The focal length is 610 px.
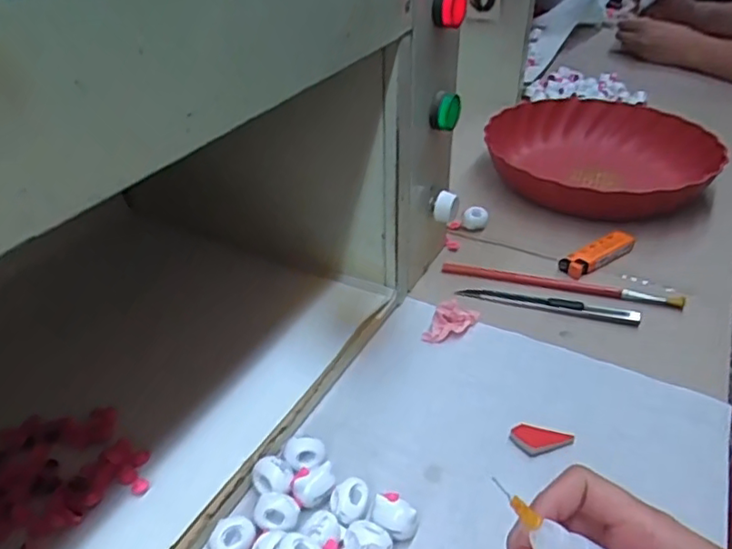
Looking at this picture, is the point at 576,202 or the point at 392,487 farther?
the point at 576,202

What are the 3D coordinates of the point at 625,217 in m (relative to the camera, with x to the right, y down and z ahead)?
(0.250, -0.055, 0.584)

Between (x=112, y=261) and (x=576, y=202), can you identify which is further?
(x=576, y=202)

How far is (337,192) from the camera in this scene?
0.463m

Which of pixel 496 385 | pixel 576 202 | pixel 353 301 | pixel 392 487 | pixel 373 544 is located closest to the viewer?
pixel 373 544

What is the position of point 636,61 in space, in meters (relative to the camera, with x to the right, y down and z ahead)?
(0.417, -0.328, 0.932)

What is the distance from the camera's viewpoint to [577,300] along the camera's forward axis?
0.490 m

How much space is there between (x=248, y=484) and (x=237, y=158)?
26.1 centimetres

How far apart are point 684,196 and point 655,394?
0.232 metres

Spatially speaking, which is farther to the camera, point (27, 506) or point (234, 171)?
point (234, 171)

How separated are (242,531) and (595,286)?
337mm

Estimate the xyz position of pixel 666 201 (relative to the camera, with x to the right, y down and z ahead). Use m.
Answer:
(0.279, -0.068, 0.561)

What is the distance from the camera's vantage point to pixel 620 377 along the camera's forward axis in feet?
1.402

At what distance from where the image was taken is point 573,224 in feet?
1.976

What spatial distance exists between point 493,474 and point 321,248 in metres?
0.223

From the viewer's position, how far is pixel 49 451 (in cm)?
36.0

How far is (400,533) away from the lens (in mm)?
324

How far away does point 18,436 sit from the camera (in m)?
0.361

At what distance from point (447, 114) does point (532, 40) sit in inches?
24.79

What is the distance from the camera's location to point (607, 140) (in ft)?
2.368

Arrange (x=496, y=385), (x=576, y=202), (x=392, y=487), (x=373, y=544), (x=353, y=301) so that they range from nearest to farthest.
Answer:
1. (x=373, y=544)
2. (x=392, y=487)
3. (x=496, y=385)
4. (x=353, y=301)
5. (x=576, y=202)

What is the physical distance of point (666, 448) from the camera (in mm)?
382

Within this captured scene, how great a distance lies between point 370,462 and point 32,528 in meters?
0.188
